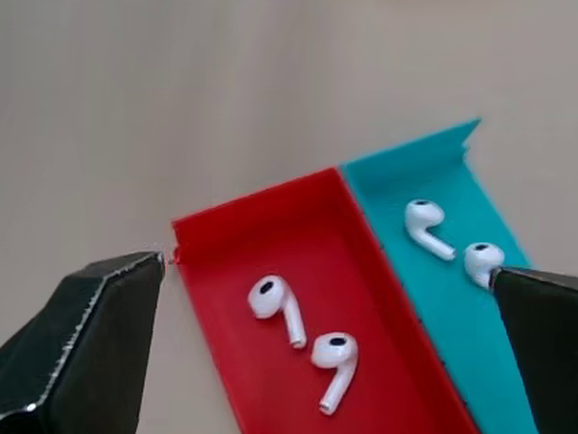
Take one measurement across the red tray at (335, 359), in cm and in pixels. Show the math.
Physical span ≈ 7.8 cm
Opposite edges: (236, 413), (416, 317)
Span in pixels = sqrt((416 - 236)^2 + (413 - 317)^2) = 204 px
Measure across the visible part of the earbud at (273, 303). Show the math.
Physical span ≈ 3.2 cm
Opposite edges: (259, 280), (301, 348)
Span in pixels = sqrt((301 - 259)^2 + (348 - 280)^2) = 80 px
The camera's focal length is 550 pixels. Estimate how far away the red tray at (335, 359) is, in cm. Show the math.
Distance = focal length * physical span / span in pixels = 550 * 7.8 / 204 = 21.0 cm
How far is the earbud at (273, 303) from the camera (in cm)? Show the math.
Distance = focal length * physical span / span in pixels = 550 * 3.2 / 80 = 22.0 cm
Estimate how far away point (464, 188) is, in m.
0.261
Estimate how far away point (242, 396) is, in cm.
21.2
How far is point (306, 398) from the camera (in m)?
0.213
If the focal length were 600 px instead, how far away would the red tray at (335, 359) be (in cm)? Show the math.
Distance = focal length * physical span / span in pixels = 600 * 7.8 / 204 = 22.9 cm
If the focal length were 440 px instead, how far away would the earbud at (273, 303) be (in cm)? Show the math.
Distance = focal length * physical span / span in pixels = 440 * 3.2 / 80 = 17.6 cm
